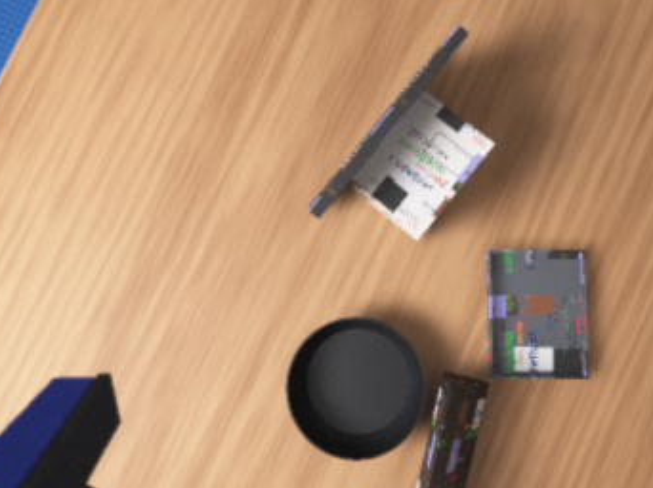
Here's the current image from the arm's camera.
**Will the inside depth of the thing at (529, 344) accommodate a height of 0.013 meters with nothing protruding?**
no

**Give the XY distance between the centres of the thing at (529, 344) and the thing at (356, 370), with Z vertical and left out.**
0.147 meters

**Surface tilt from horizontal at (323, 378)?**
0 deg

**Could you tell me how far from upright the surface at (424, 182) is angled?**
90 deg

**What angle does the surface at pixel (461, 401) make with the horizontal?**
62 deg

